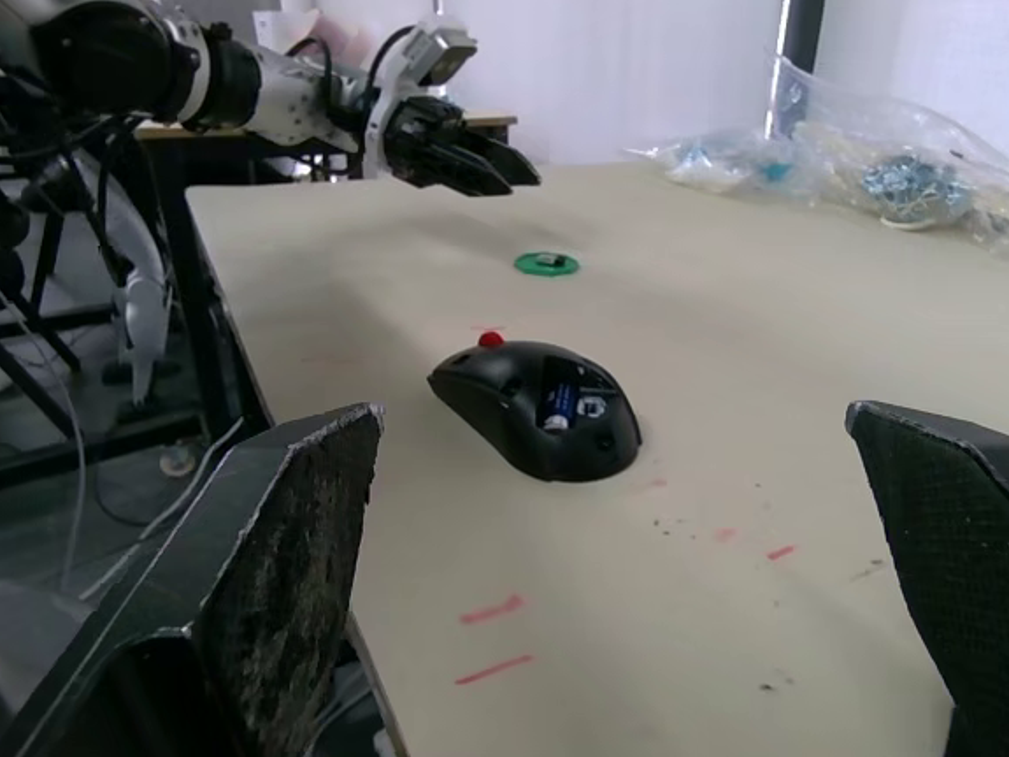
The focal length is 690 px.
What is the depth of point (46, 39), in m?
0.337
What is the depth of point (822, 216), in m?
0.754
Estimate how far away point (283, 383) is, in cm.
34.0
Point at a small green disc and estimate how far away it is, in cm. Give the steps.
Pixel: (551, 264)
Edges: (516, 261), (578, 267)
Apparent span = √((578 − 516)² + (267 − 261)²) = 62 px
Real span ≈ 4.6 cm
Distance from the camera = focal length × real span ÷ apparent span = 690 × 4.6 ÷ 62 = 51.2 cm
